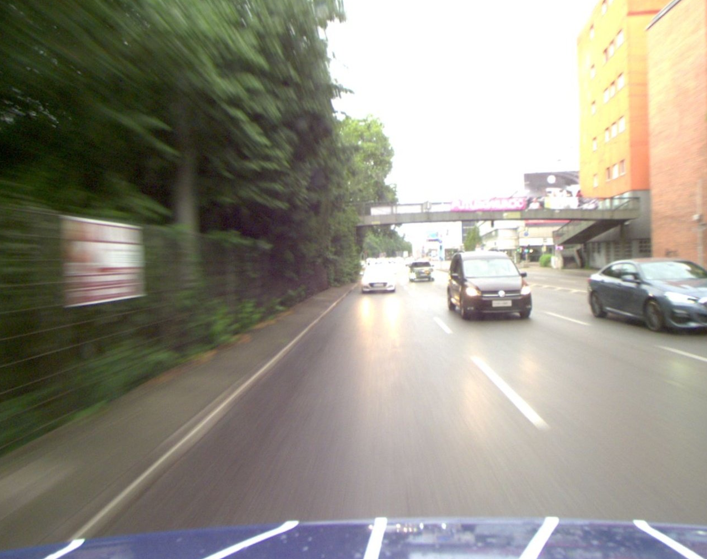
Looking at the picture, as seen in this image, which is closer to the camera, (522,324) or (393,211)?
(522,324)

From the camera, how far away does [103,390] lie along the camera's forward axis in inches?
210

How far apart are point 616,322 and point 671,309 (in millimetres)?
1876

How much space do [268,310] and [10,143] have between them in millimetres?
7935

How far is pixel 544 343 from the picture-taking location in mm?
9423

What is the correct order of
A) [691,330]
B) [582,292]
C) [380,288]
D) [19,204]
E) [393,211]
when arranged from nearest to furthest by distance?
[19,204] < [691,330] < [582,292] < [380,288] < [393,211]

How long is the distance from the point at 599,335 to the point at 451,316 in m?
4.94

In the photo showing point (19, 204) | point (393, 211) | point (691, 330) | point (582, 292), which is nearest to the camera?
point (19, 204)

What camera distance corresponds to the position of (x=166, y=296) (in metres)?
8.15

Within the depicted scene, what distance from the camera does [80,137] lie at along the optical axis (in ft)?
23.5

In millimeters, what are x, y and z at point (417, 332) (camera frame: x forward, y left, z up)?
(11811, -1570, -1223)

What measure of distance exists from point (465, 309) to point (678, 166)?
29.9m

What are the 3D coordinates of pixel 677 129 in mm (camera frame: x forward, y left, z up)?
(33962, -22986, 10537)

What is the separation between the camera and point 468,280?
558 inches

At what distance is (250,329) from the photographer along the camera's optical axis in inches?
414

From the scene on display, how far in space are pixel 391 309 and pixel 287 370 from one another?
9.61 metres

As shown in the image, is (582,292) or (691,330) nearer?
(691,330)

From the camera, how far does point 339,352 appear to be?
9.48 meters

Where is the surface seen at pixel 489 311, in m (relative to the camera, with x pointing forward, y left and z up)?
(13.21, -3.66, -0.84)

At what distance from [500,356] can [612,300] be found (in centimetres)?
450

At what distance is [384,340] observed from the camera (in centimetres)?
1080

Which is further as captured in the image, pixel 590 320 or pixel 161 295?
pixel 590 320

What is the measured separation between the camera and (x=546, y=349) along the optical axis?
879 cm
